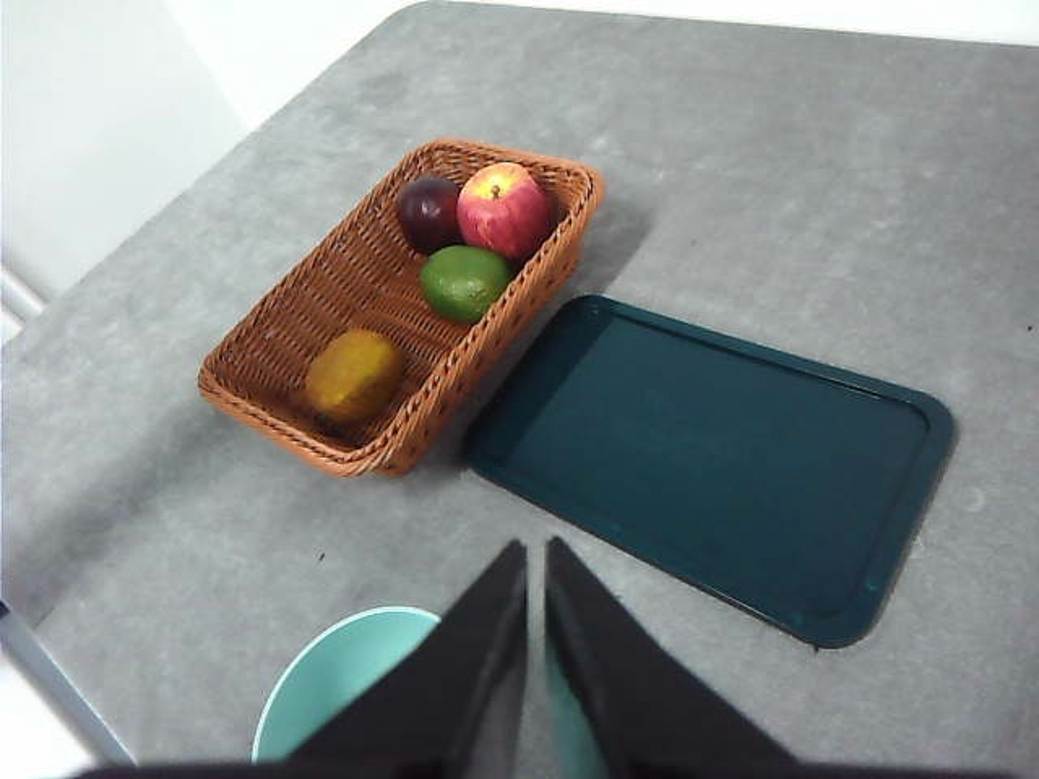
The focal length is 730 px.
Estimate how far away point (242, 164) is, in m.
0.82
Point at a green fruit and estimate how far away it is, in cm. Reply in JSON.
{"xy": [465, 279], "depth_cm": 51.2}
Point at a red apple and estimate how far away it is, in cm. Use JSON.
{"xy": [504, 208], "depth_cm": 52.2}
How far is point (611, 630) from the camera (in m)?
0.09
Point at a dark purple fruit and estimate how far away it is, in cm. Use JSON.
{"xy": [429, 208], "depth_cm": 56.0}
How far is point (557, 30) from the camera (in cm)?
80.3
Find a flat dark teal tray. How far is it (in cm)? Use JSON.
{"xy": [715, 463], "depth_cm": 43.7}
